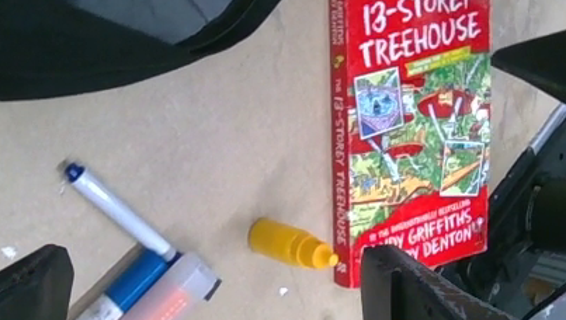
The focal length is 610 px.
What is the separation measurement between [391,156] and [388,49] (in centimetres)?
6.7

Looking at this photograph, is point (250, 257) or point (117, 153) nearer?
point (117, 153)

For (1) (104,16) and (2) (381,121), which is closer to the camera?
(1) (104,16)

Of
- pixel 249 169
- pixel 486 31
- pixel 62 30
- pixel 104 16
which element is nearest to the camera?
pixel 62 30

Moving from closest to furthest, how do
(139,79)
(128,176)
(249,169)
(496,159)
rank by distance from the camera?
(139,79) < (128,176) < (249,169) < (496,159)

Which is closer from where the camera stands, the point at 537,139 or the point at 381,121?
the point at 381,121

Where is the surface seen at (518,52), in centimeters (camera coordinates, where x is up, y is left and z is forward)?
(7.3, -16.0, 41.7)

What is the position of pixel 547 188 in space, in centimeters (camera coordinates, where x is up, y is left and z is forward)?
(-2.3, -21.3, 49.8)

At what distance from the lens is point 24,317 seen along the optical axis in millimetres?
113

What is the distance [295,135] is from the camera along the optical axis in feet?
1.18

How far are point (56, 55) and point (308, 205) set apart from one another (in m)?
0.21

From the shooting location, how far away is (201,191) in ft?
1.06

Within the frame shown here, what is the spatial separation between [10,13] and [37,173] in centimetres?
10.2

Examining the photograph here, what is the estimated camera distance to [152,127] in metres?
0.30

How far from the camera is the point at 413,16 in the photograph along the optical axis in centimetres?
38.4

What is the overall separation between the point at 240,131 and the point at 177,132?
40 millimetres

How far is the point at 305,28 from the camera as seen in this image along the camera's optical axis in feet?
1.17

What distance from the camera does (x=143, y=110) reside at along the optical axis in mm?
298

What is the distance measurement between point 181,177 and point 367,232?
13.3 cm

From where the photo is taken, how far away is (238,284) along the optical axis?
1.138ft

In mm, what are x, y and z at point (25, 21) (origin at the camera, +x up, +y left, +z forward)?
(44, 82, 188)

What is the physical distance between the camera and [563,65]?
0.39m

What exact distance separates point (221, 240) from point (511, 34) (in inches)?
11.84
